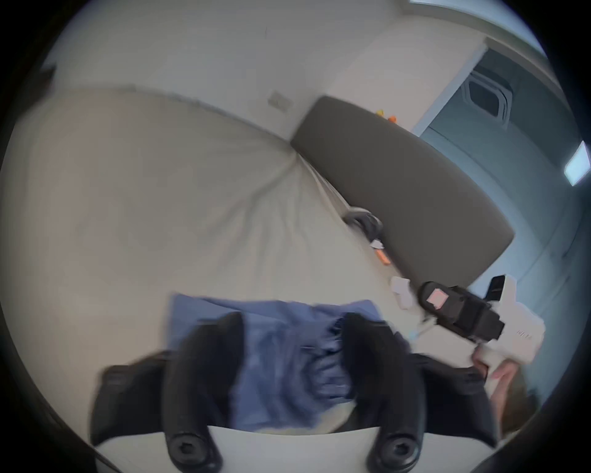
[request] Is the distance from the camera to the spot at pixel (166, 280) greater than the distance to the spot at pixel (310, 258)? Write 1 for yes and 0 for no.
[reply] 0
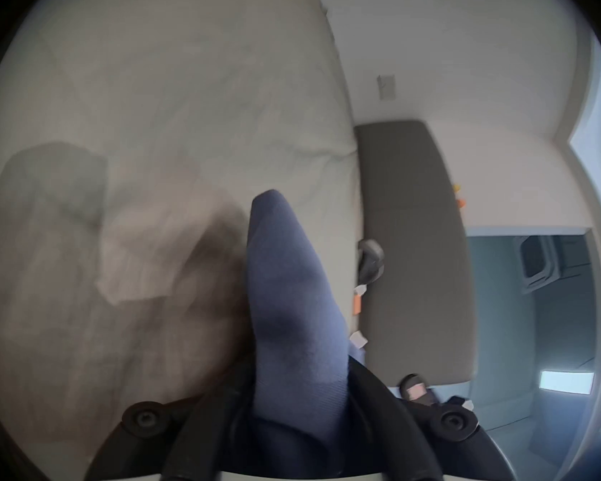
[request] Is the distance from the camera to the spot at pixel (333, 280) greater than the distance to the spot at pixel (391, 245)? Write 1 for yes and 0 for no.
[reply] 0
